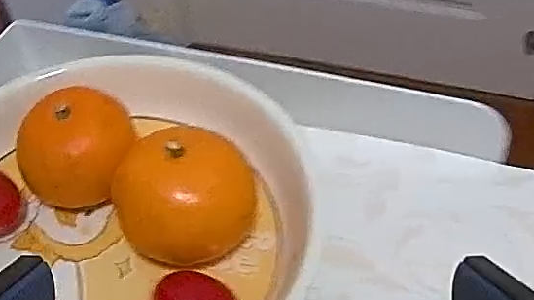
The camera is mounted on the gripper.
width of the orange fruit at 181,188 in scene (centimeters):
5.8
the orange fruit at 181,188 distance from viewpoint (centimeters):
28.6
